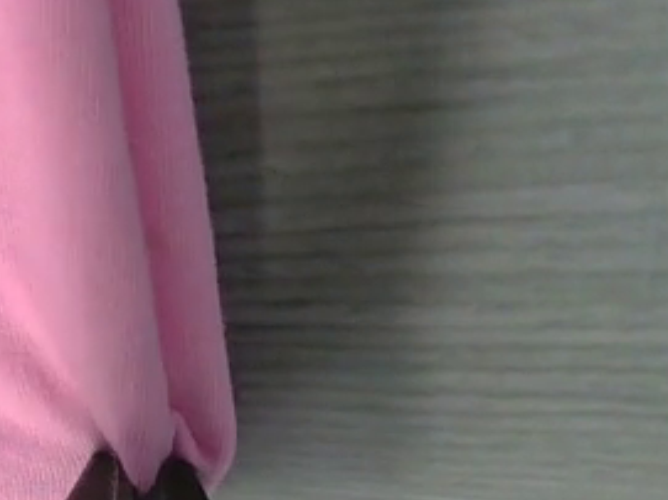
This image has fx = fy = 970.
Q: How much distance separates the camera from point (43,146), in centimeters?
A: 11.4
Q: camera to point (264,104) distance pls
In centimeters, please.
A: 11.6
Q: how far away is point (60,252) from the camera in this shot
In centimeters, please.
A: 11.9
Q: what depth is point (255,198) at
In centimeters, please.
A: 12.2
Q: What's the depth to point (595,48), in centimeters?
A: 10.9
